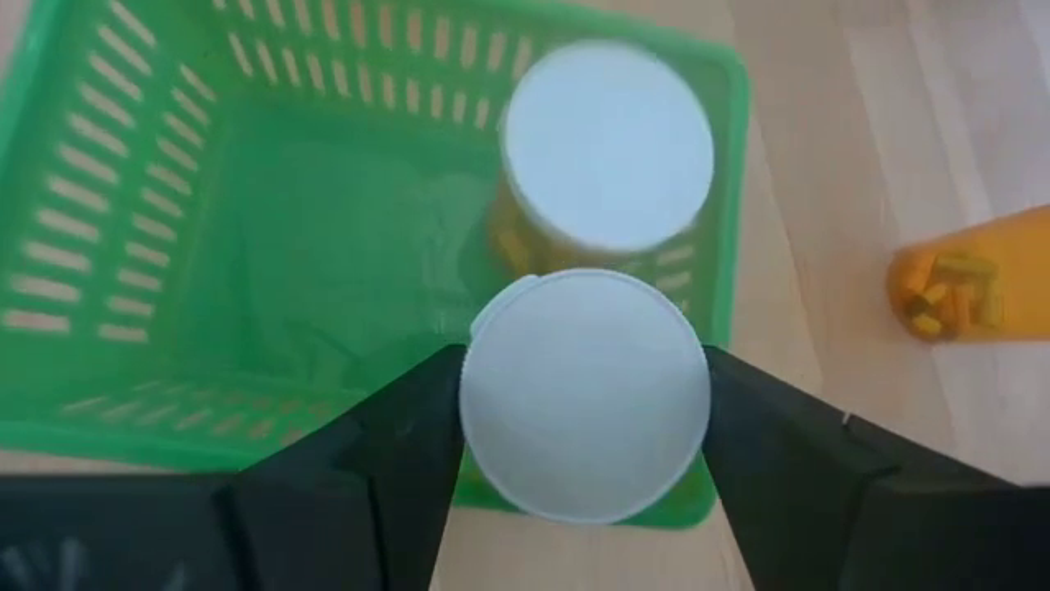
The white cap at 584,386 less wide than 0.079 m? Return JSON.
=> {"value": true}
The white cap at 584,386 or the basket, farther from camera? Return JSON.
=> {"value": "basket"}
